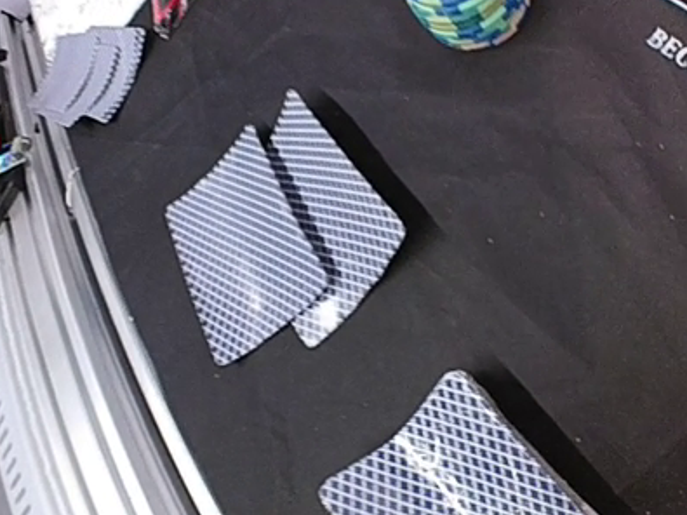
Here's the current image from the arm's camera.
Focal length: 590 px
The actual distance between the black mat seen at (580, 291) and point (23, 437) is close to 13 inches.
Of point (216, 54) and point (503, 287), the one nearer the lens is point (503, 287).
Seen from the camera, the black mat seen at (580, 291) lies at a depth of 7 inches.
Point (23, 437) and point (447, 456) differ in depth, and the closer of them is point (447, 456).
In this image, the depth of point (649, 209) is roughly 6 inches.
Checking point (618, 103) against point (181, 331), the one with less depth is point (618, 103).
